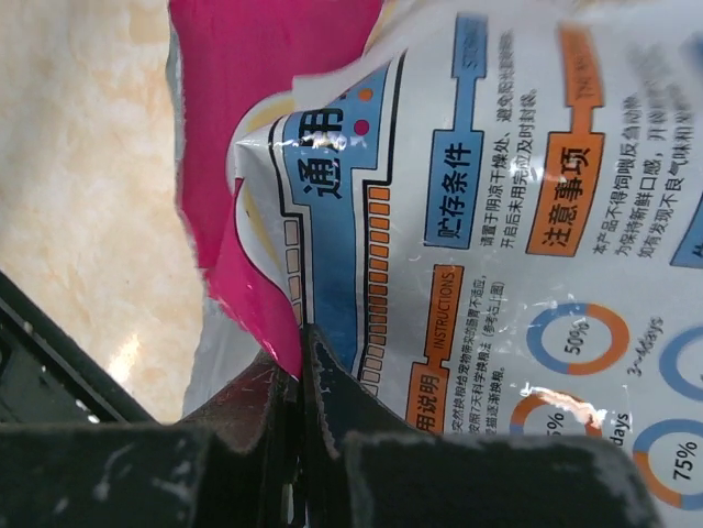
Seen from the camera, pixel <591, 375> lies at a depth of 14.3cm.
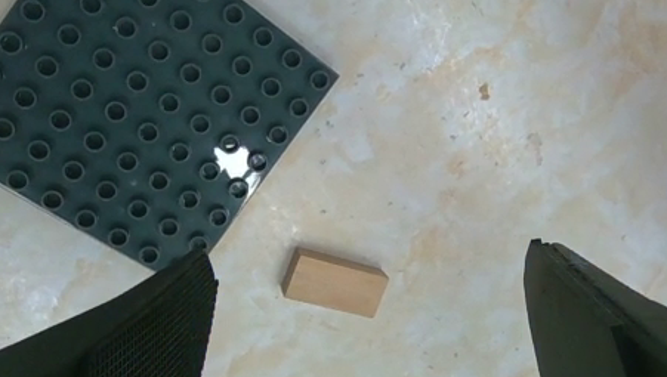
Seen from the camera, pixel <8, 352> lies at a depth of 8.7cm.
